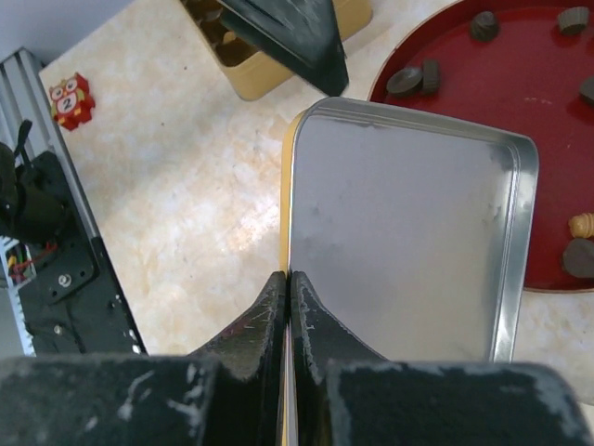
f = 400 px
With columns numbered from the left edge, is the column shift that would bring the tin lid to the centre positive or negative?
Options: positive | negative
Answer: negative
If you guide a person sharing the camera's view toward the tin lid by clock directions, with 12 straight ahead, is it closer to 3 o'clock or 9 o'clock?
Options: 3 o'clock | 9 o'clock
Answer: 3 o'clock
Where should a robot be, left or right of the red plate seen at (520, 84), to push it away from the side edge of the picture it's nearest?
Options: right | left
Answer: right
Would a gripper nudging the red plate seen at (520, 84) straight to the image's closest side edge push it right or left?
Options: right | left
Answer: right
